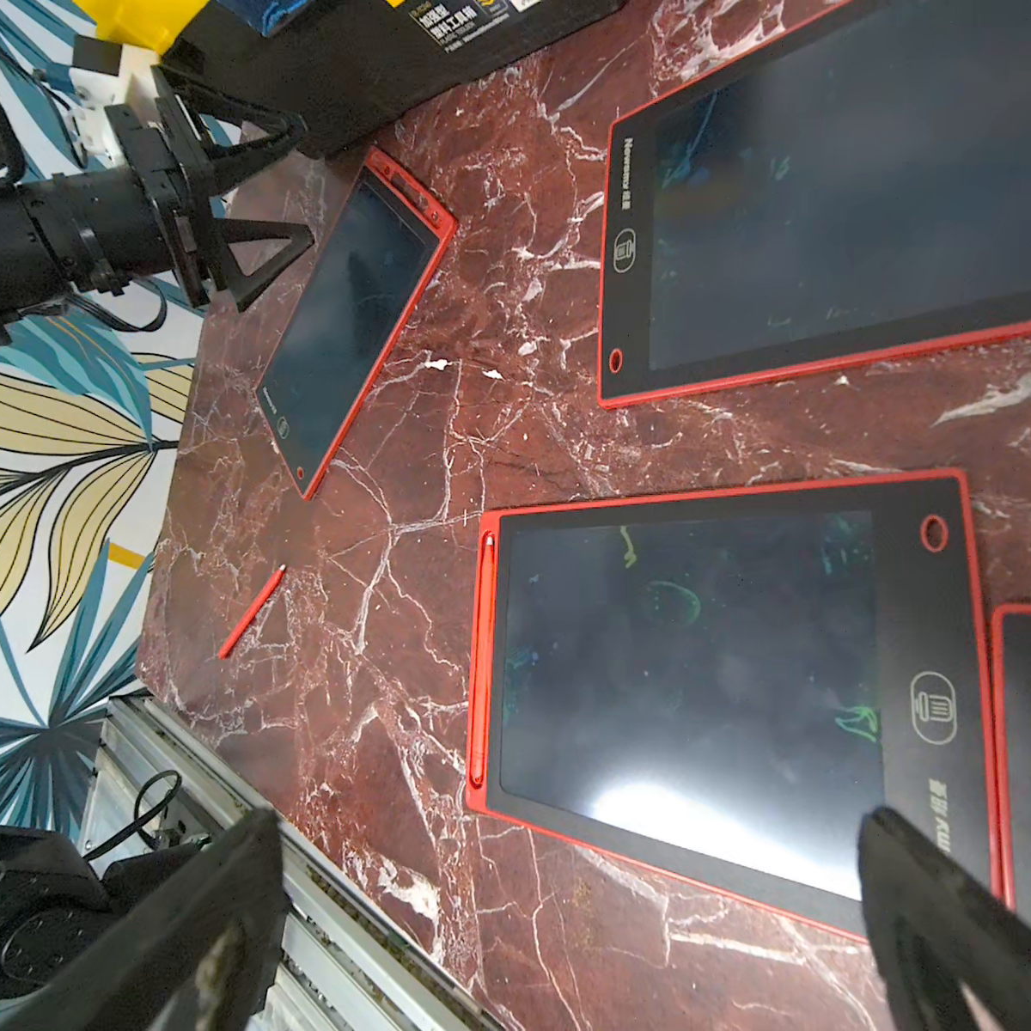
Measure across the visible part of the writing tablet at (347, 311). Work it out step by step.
Actual size ≈ 22.1 cm
Edge pixels: (277, 446), (416, 183)
Size in pixels = √((416 - 277)² + (446 - 183)²) = 297 px
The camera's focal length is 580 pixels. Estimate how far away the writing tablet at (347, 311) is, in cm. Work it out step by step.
Distance = focal length · actual size / size in pixels = 580 · 22.1 / 297 = 43.2 cm
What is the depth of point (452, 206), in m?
0.384
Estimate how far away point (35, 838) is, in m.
0.369
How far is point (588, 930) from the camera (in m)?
0.253
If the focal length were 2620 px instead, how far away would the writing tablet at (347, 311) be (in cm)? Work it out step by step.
Distance = focal length · actual size / size in pixels = 2620 · 22.1 / 297 = 195.0 cm
